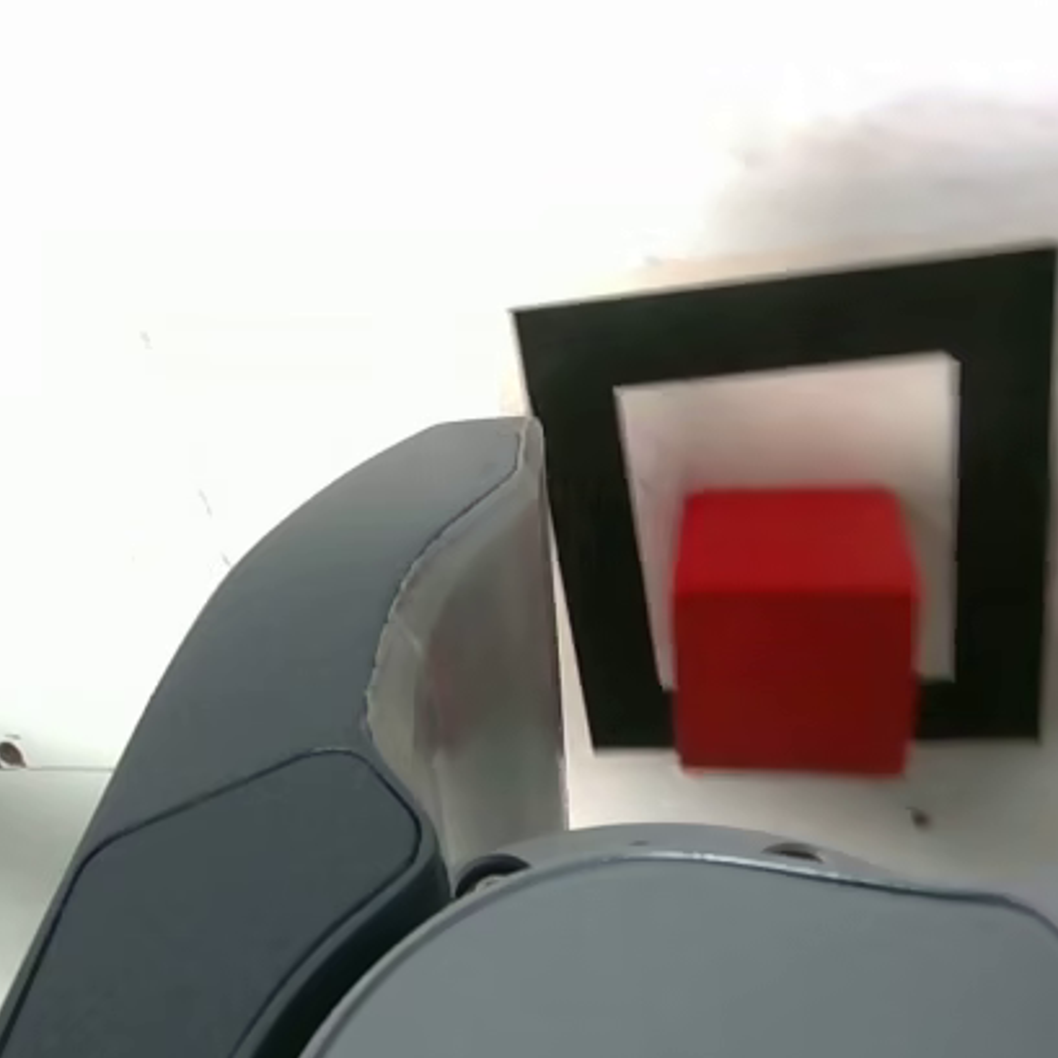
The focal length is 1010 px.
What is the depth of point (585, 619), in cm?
22.2
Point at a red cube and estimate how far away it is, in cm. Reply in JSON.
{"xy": [792, 578], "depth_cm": 16.8}
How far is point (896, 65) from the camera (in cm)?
16.3
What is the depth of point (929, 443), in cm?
19.0
